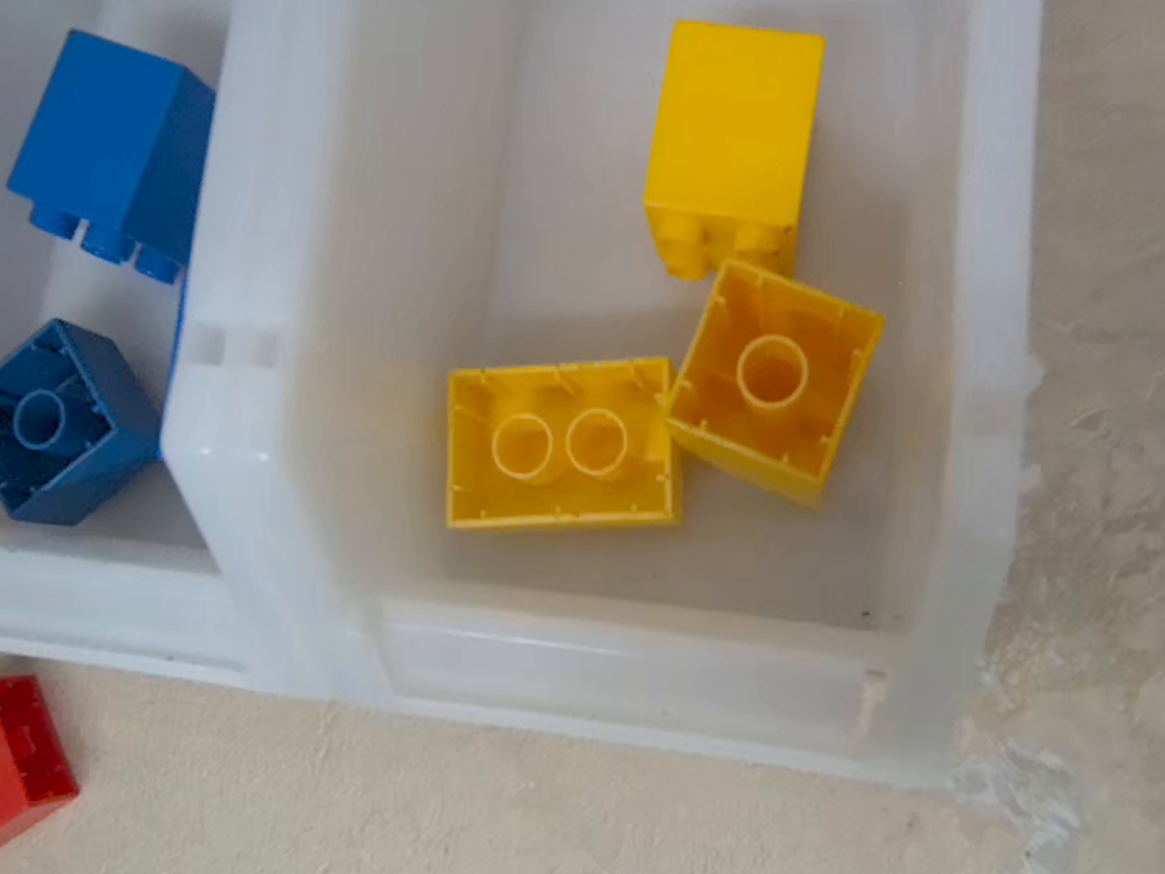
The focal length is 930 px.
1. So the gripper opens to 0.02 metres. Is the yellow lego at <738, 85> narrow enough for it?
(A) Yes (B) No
B
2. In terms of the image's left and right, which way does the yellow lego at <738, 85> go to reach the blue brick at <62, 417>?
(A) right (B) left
B
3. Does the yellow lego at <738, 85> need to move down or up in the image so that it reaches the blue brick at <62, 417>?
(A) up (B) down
B
